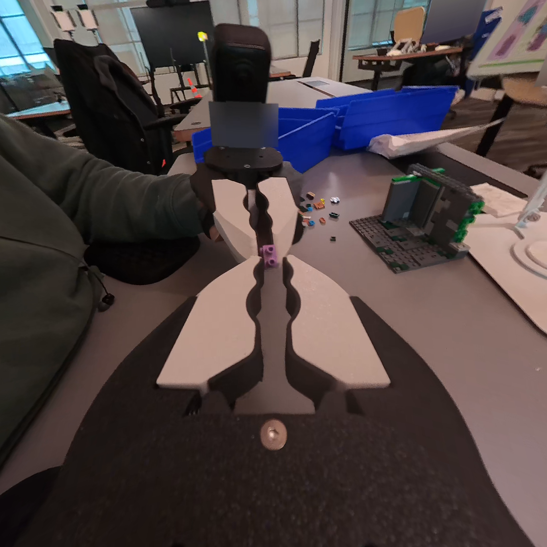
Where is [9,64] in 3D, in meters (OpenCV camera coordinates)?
(-4.744, -3.765, 4.129)

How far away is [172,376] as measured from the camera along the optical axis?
6.5cm

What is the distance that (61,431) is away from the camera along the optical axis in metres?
0.19

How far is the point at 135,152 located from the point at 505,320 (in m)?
1.43

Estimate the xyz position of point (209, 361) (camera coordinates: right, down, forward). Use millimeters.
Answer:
(-19, 27, 69)

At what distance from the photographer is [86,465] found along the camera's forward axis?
4.8cm

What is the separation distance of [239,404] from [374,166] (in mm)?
564

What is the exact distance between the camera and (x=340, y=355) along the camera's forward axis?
7.1 cm

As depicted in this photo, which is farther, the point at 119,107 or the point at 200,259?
the point at 119,107

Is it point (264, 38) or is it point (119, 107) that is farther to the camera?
point (119, 107)

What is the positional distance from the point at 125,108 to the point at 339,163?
111.0 cm

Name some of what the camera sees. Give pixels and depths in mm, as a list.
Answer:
- table (424,325): 234 mm

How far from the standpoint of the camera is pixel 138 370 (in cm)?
6.7

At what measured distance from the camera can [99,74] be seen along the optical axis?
1.00m

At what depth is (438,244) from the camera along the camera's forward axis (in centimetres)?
31.1

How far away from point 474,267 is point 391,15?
294.50 inches

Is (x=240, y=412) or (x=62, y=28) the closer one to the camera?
(x=240, y=412)

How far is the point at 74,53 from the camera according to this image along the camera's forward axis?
3.051 feet
